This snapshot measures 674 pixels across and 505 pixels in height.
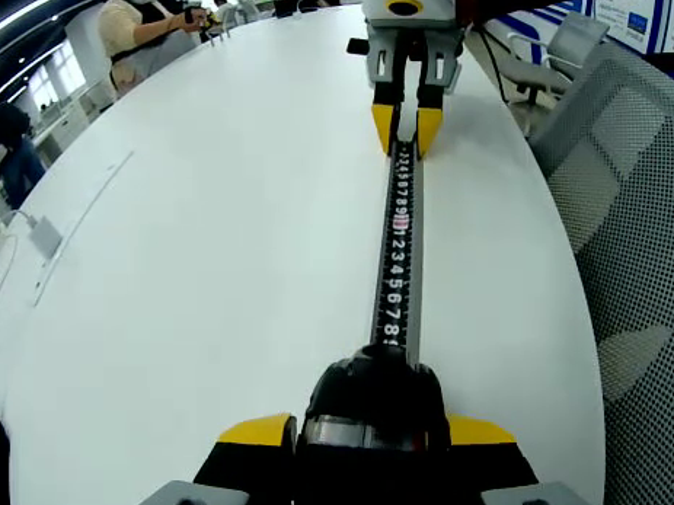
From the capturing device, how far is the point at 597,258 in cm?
18.7

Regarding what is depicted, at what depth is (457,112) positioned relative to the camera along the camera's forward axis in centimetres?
32.9

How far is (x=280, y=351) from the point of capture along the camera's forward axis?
0.180 meters

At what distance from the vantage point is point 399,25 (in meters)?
0.214

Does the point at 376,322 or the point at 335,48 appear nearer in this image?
the point at 376,322

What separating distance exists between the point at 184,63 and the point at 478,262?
1266 millimetres

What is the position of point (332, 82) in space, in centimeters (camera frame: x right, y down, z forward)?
(-1.4, -27.0, 43.9)

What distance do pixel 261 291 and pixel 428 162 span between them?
18.7 centimetres

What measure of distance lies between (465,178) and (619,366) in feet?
0.670

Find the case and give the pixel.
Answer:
[367,451]

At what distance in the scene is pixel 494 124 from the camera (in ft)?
1.003

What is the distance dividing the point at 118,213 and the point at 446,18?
0.409 meters

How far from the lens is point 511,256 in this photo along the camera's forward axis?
0.194 metres

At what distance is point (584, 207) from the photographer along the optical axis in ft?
0.682

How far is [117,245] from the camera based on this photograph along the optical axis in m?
0.281

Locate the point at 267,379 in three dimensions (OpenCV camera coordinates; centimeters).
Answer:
(-4.3, 7.4, 17.0)

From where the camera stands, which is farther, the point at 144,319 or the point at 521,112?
the point at 521,112

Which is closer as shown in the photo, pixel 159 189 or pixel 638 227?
pixel 638 227
